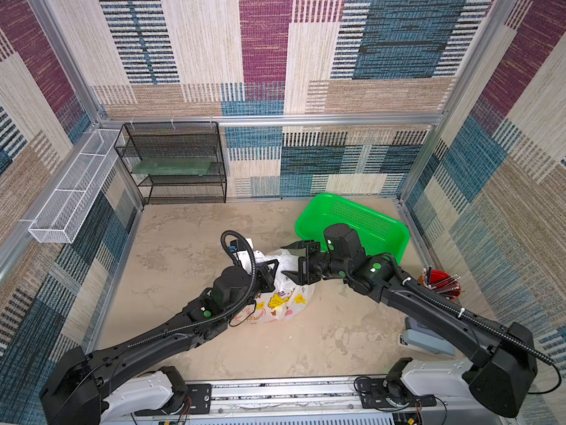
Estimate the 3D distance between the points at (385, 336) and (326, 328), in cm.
18.2
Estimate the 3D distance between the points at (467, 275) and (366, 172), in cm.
53.3
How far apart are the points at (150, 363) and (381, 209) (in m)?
1.059
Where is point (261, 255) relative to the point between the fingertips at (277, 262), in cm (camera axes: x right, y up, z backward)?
-4.2, 2.0, 1.5
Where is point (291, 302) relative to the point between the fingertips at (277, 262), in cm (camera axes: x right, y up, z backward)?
4.7, -13.2, -7.7
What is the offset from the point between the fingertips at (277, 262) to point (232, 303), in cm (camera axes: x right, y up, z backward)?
-10.4, -6.2, 17.5
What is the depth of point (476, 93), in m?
0.838
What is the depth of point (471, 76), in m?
0.839
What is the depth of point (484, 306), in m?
0.828
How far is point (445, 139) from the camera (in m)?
0.984
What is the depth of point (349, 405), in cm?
74.3
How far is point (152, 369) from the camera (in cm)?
49.7
